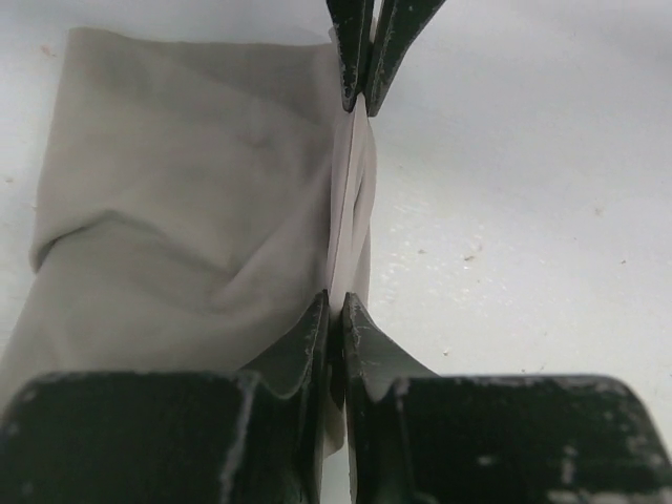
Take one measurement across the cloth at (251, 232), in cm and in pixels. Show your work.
Physical size ≈ 12.2 cm
Edges: (37, 218), (367, 241)
Size in the image = √((367 - 37)² + (241 - 218)²) = 331 px
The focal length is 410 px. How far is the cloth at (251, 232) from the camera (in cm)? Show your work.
Depth = focal length · physical size / size in the image = 410 · 12.2 / 331 = 15.1 cm
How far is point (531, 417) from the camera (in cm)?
3.2
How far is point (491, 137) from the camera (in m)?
0.179
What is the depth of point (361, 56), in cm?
12.0
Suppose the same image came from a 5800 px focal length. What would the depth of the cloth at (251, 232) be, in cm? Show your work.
Depth = focal length · physical size / size in the image = 5800 · 12.2 / 331 = 213.8 cm
